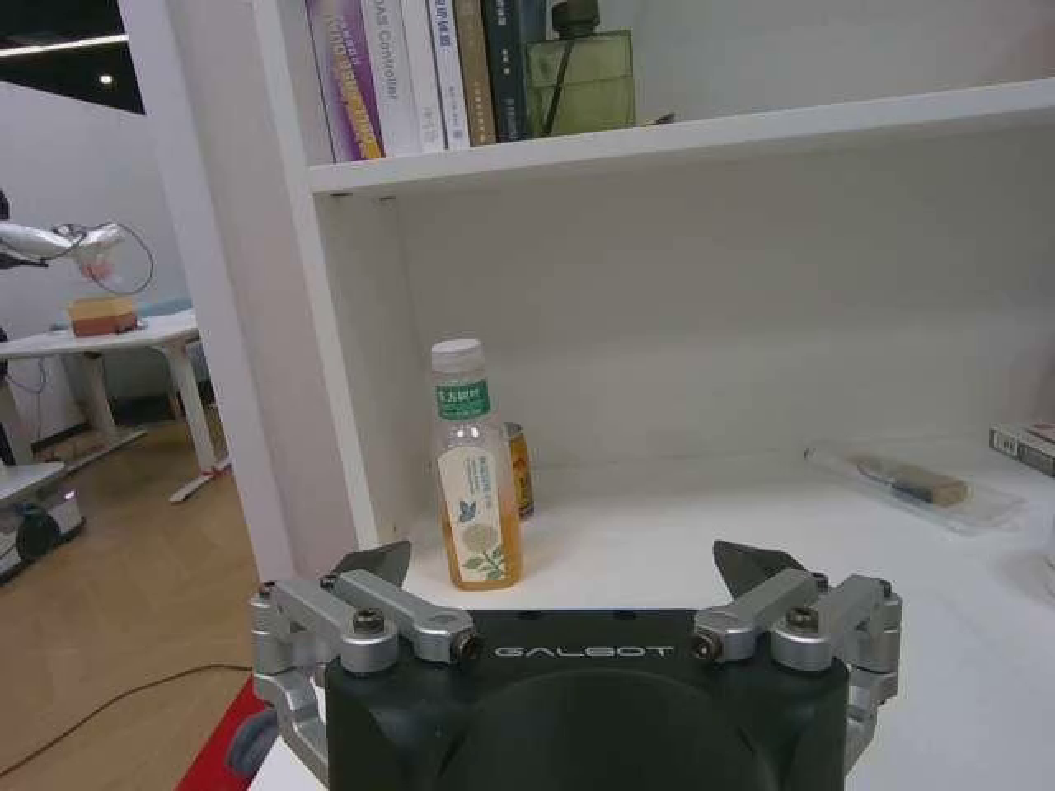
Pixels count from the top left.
I need the width of the juice bottle at 470,449.

That'd be about 0.057 meters.

How far does the juice bottle at 470,449 extend at its longest?

I'd say 0.204 meters.

